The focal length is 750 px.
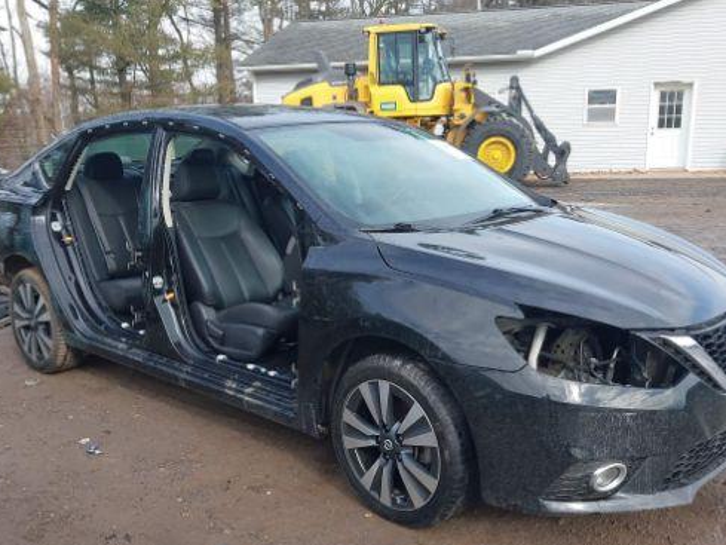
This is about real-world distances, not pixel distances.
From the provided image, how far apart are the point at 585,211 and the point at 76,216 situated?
3163mm

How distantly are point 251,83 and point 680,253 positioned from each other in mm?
22600

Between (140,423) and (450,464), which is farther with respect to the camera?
(140,423)

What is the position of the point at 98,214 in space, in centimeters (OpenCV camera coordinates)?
(-172, -37, 491)

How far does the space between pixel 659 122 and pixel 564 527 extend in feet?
61.7

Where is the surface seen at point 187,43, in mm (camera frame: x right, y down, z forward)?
(-6216, -8101, 27088)

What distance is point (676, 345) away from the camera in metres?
2.63

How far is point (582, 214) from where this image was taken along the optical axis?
3.99m

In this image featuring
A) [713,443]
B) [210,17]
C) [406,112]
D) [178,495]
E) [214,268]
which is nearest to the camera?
[713,443]

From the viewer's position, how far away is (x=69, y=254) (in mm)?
4859

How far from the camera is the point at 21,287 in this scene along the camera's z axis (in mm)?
5131

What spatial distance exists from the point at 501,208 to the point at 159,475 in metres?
2.16

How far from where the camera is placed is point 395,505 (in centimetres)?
309

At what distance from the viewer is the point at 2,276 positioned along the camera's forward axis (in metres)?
5.35

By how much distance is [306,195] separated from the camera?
11.3 ft

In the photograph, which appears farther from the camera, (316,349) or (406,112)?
(406,112)

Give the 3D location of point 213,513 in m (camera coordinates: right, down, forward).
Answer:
(-0.67, 1.07, 3.30)

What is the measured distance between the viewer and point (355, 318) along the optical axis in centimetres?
303

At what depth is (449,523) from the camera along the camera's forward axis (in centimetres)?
311

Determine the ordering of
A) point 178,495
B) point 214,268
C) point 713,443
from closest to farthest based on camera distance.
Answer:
1. point 713,443
2. point 178,495
3. point 214,268

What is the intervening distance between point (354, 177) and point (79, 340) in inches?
85.7

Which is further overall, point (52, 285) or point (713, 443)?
point (52, 285)

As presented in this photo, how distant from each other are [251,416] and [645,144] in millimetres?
17987
